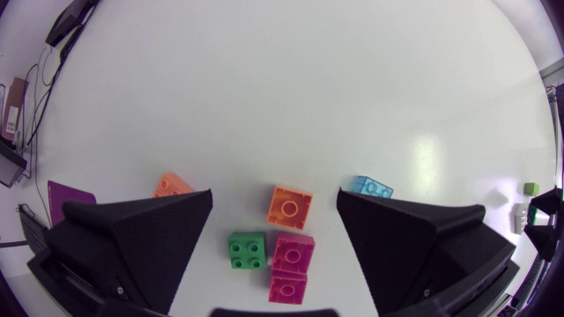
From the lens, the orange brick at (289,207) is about 16 centimeters away.
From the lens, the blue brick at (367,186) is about 15 centimeters away.
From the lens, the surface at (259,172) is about 18 centimeters away.
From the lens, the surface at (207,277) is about 17 centimeters away.
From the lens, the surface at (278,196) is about 16 centimeters away.
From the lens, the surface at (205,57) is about 20 centimeters away.
